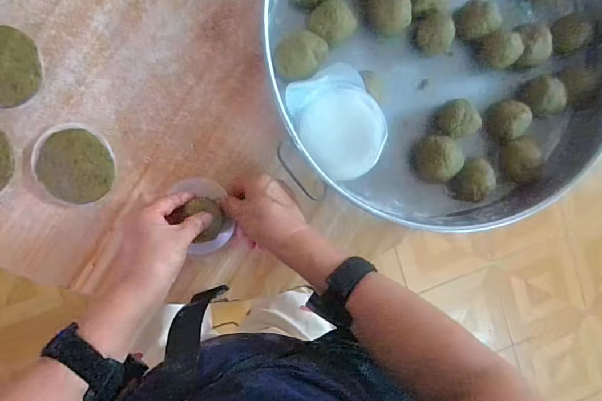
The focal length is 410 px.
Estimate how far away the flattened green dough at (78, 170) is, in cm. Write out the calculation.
Endpoints: (30, 164), (115, 164)
True size ≈ 9.5 cm
Apparent size = 115 − 30 = 85 px
Distance = focal length × true size ÷ apparent size = 410 × 9.5 ÷ 85 = 45.8 cm
